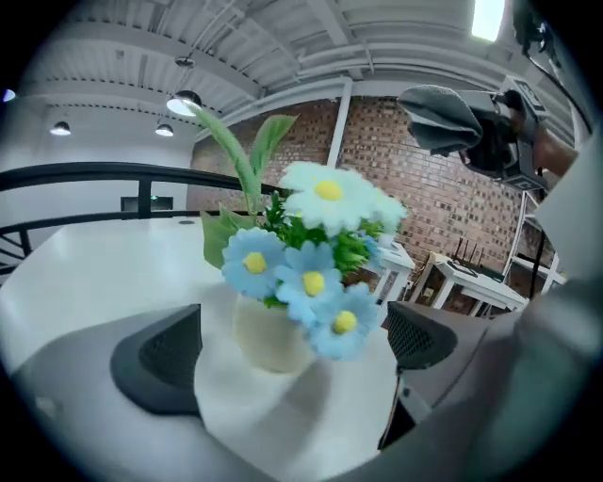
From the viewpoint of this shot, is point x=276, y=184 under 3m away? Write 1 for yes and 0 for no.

1

